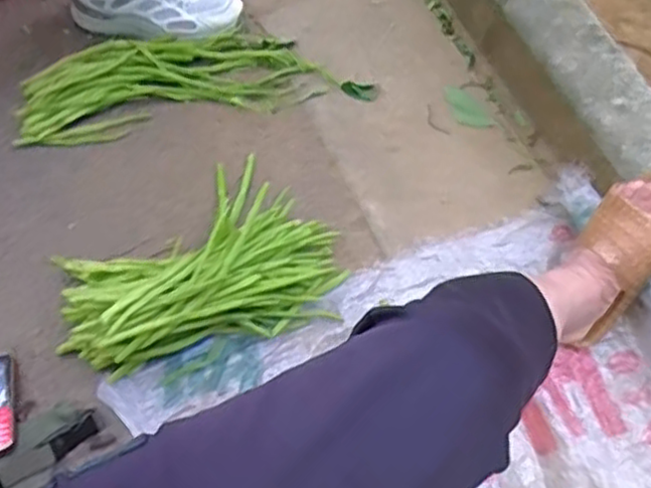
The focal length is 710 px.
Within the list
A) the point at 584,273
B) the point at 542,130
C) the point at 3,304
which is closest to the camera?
the point at 584,273

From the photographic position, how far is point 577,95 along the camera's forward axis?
2.664 feet

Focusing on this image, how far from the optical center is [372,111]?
36.77 inches

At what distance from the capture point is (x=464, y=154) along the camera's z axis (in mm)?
905

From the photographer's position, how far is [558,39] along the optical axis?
830 mm

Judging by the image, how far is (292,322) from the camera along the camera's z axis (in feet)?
2.659

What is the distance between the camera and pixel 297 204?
87.0cm

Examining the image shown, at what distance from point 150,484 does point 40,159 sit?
60.1 centimetres

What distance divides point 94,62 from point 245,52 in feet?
0.632

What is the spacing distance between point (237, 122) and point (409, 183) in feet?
0.760

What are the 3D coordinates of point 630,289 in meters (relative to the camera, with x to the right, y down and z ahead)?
(0.322, 0.048, 0.765)

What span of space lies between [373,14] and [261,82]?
0.189m

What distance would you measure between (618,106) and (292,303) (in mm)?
423

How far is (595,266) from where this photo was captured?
2.434ft

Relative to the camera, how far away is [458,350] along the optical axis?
1.396 ft

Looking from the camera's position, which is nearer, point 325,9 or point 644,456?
point 644,456

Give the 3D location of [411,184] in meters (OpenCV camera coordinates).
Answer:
(0.107, -0.074, 0.896)

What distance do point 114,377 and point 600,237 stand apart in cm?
53.7

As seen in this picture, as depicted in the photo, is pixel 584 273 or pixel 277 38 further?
pixel 277 38

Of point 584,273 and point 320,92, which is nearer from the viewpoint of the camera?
point 584,273

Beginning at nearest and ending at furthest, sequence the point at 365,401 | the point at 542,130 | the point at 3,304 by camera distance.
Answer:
the point at 365,401
the point at 3,304
the point at 542,130

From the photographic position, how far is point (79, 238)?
0.841 m

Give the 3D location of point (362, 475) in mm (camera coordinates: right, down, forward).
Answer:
(20, 125, 387)
